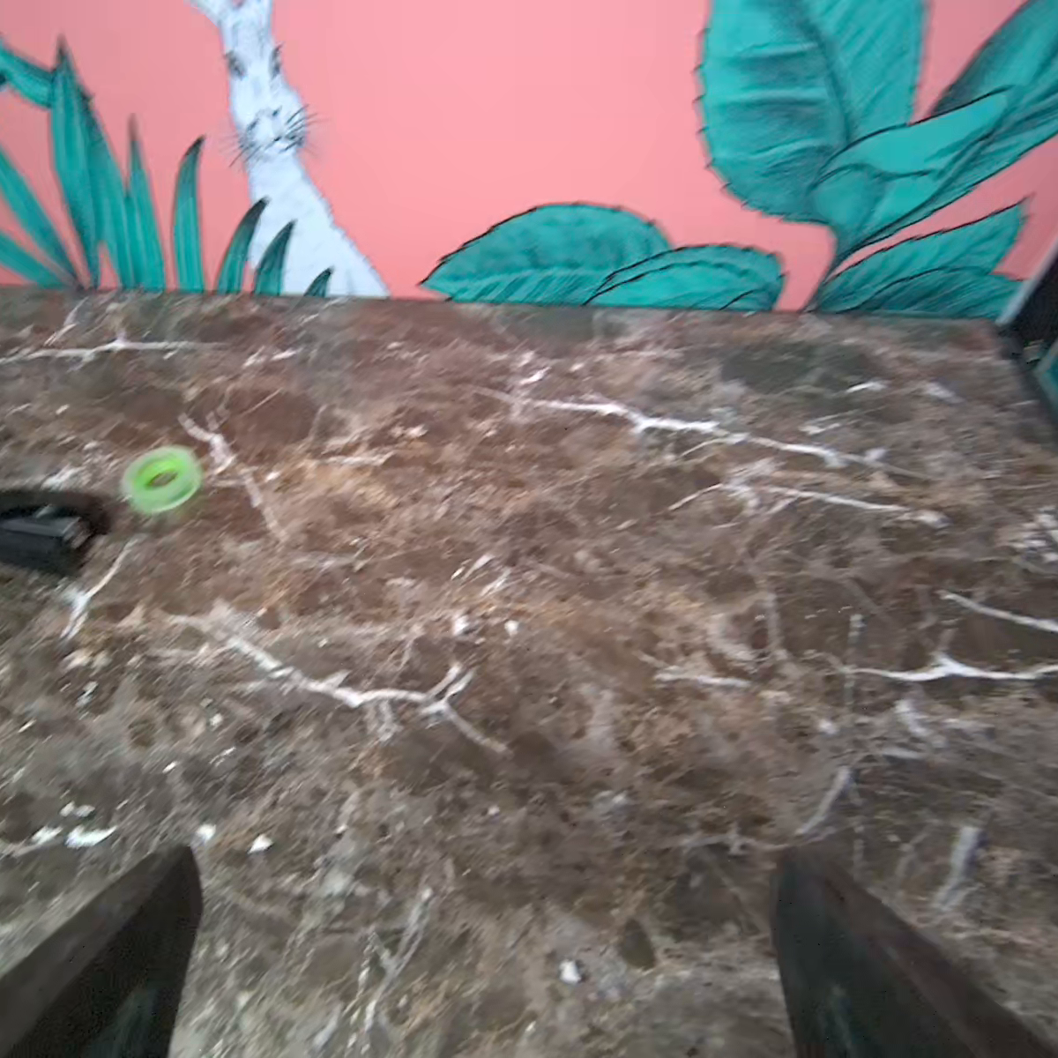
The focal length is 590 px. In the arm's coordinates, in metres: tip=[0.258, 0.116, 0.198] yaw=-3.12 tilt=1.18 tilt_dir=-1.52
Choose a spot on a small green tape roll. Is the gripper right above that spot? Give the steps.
Small green tape roll: at (160, 479)
Going straight down, the gripper lands at: (504, 1013)
Error right in the image ≈ -0.238 m
Error up in the image ≈ 0.291 m
Image right, in the arm's axes = (cos(yaw), sin(yaw)) = (cos(-3.12), sin(-3.12)) = (-1.000, -0.022)
Image up, in the arm's axes = (-sin(yaw), cos(yaw)) = (0.022, -1.000)
Move = error right × image right + error up × image up = -0.238 × (-1.000, -0.022) + 0.291 × (0.022, -1.000) = (0.244, -0.286) m
New position = tip + move = (0.258, 0.116) + (0.244, -0.286) = (0.502, -0.170) m
Length of the move = √(0.244² + (-0.286)²) = 0.376 m
Lined up (within 0.02 m)? 0.376 ≥ 0.02, so no
